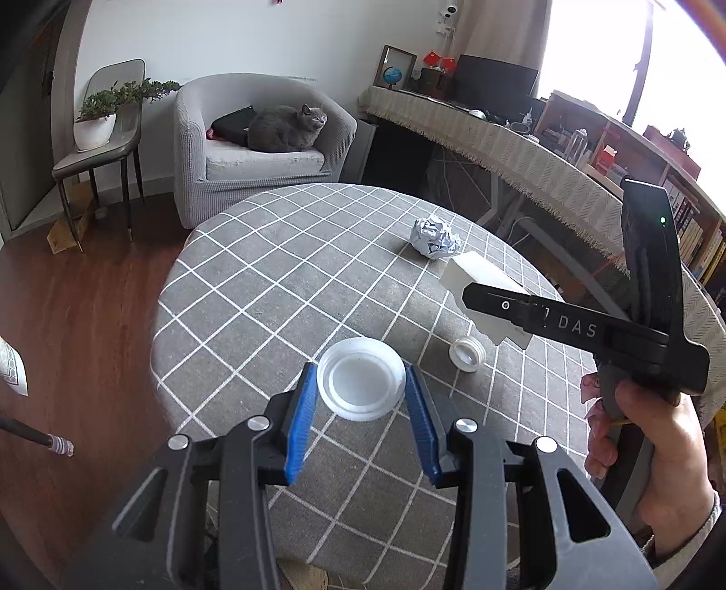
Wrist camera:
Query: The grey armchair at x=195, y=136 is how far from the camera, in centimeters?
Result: It's roughly 63.9 cm from the lens.
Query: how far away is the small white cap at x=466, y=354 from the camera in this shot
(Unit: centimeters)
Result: I'd estimate 21.5 cm.
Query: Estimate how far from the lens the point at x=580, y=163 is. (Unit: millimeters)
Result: 616 mm.
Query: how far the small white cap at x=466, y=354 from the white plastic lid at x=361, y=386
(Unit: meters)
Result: Just about 0.129 m.
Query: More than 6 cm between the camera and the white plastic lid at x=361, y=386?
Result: Yes
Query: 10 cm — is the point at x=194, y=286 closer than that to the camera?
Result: No
